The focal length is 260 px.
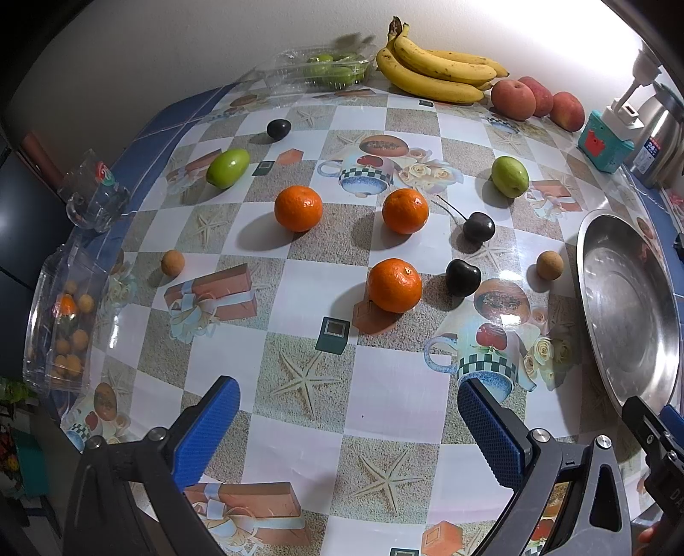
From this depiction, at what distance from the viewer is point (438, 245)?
0.205 m

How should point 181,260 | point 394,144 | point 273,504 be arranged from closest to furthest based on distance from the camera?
point 273,504 → point 181,260 → point 394,144

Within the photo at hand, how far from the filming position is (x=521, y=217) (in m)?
0.210

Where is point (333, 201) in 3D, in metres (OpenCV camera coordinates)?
(-0.012, -0.092, 0.229)

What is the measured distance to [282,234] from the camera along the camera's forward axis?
0.221 m

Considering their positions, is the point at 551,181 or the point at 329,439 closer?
the point at 329,439

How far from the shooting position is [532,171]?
0.231 meters

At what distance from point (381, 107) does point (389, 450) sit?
381mm

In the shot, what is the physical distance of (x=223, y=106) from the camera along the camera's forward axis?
0.342 metres

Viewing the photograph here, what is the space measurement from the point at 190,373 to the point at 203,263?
101mm

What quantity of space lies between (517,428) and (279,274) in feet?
0.623

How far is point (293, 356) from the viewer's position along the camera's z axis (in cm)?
18.1

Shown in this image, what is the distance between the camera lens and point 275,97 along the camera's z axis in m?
0.324

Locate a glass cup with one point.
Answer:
(92, 198)

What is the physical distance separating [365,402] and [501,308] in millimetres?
126

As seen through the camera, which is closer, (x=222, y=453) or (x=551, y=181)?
(x=222, y=453)

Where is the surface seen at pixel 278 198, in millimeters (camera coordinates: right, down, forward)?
(-54, -82, 194)

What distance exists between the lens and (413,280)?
0.167 m
